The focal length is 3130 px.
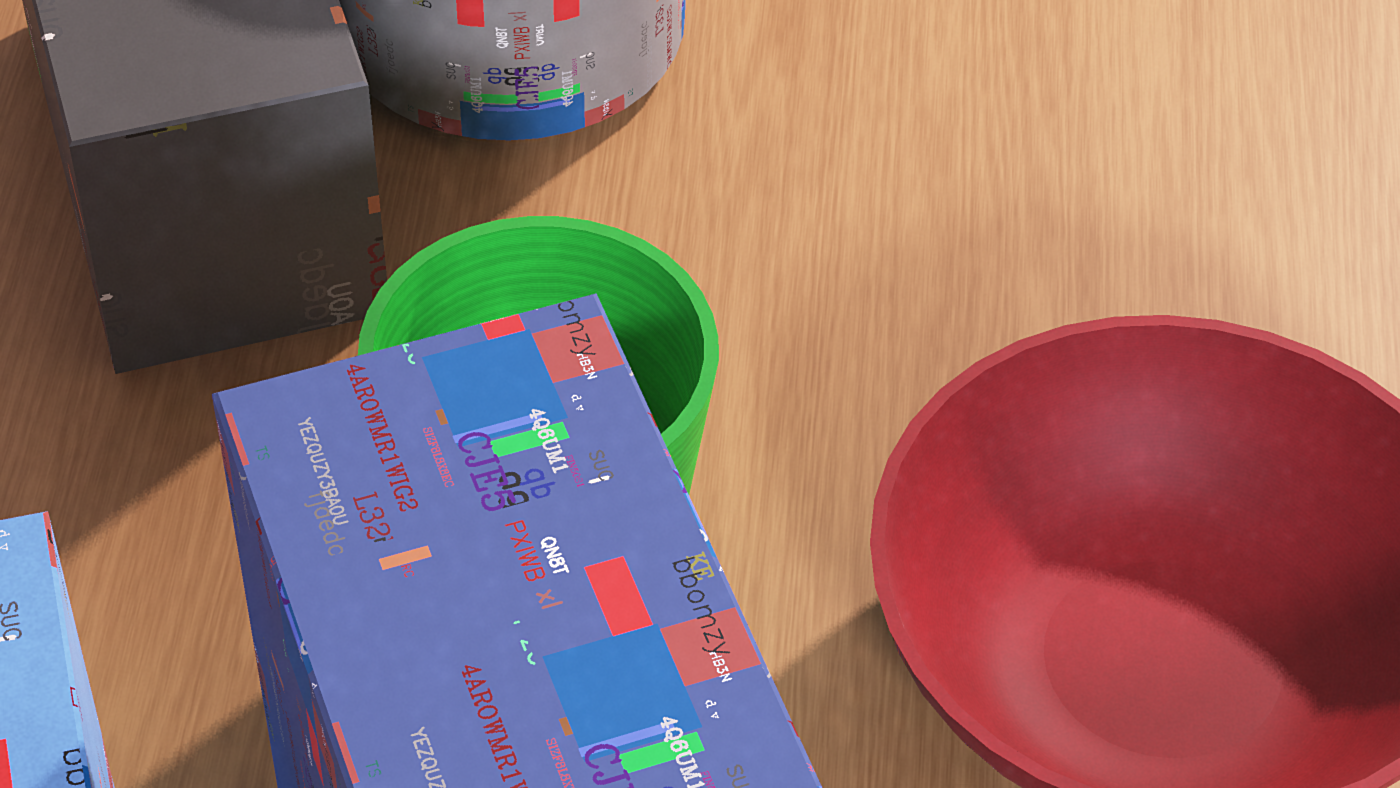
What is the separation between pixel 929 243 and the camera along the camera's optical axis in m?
0.77

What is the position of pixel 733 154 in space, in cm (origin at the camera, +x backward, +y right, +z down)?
(-78.4, 0.8, -6.0)

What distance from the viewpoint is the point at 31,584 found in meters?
0.49

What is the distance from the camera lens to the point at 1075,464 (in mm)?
703

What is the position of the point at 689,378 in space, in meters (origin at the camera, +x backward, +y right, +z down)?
(-0.644, -0.002, -0.003)

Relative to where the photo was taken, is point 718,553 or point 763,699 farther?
point 718,553

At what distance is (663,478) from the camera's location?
1.460 feet

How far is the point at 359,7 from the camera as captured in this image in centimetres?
76.6

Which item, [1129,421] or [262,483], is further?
[1129,421]

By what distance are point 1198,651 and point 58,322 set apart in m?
0.28

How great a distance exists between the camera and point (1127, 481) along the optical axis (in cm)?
70.5

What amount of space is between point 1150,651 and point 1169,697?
0.041 feet

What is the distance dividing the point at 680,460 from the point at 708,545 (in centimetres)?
18.5

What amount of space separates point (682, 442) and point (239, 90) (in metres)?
0.14

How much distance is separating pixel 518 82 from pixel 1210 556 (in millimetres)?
204

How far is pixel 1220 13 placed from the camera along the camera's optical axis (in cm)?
81.9

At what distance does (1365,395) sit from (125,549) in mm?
277

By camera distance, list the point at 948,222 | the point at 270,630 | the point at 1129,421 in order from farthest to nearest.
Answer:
the point at 948,222 > the point at 1129,421 > the point at 270,630

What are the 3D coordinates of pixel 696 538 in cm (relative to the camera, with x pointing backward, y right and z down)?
(-43.8, 0.0, 2.0)

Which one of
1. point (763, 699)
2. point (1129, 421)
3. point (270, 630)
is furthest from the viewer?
point (1129, 421)

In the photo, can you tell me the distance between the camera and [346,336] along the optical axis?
74.4cm

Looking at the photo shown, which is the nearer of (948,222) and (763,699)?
(763,699)

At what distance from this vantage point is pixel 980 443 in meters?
0.69
